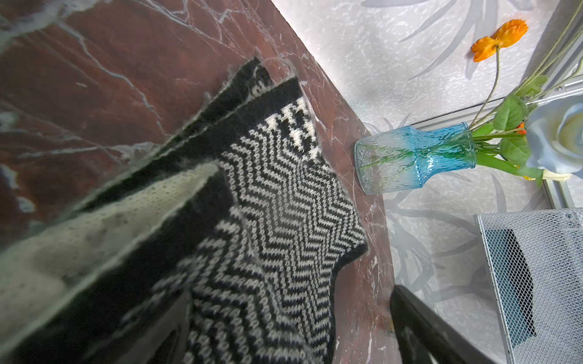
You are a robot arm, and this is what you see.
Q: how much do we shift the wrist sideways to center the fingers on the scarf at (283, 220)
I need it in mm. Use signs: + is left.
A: 5
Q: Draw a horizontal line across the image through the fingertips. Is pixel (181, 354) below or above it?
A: below
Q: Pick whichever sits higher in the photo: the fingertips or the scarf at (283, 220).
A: the scarf at (283, 220)
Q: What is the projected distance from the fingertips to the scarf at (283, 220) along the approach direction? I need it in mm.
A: 78
